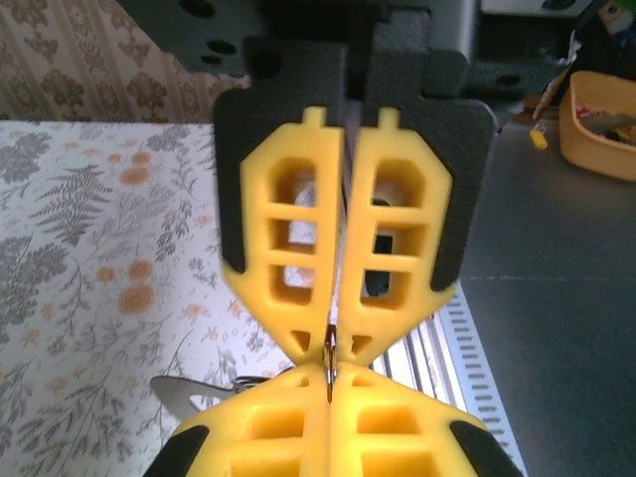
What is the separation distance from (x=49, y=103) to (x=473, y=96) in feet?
2.649

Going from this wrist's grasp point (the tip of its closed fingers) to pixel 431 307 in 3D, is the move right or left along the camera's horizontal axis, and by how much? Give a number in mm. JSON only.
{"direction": "right", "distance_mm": 23}

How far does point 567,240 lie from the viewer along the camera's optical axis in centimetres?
54.3

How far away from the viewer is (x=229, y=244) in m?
0.086

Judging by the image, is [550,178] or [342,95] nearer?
[342,95]

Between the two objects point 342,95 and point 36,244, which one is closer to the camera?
point 342,95

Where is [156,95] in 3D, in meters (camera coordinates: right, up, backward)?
(-0.295, 0.256, -0.687)

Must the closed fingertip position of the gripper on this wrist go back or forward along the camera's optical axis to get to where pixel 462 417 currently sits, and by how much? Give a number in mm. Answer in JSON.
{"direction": "back", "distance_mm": 28}

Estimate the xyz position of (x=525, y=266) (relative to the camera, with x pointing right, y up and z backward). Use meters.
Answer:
(0.269, -0.037, -0.508)

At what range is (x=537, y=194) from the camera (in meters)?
0.603

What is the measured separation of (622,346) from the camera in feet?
1.453

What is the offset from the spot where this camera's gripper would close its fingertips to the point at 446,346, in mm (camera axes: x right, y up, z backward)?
(138, -85, -335)

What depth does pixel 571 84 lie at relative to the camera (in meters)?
0.691

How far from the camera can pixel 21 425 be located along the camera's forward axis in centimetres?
34.7

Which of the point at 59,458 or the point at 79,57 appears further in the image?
the point at 79,57

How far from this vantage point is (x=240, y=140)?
0.078 metres

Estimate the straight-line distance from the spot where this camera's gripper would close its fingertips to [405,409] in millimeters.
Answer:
27

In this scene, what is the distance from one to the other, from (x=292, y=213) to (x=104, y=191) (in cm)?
55.5

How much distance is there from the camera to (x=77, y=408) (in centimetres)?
35.9

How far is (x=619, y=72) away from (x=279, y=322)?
1.228m

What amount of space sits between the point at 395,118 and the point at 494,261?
1.608 feet

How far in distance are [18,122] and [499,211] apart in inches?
30.72

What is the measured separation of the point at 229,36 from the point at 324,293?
62 millimetres

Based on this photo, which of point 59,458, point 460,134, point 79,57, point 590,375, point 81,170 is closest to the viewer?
point 460,134

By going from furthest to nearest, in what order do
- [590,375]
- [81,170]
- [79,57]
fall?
[79,57] > [81,170] > [590,375]

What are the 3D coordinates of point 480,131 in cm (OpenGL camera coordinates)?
(3.0, 2.1, -7.4)

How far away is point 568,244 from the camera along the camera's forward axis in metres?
0.538
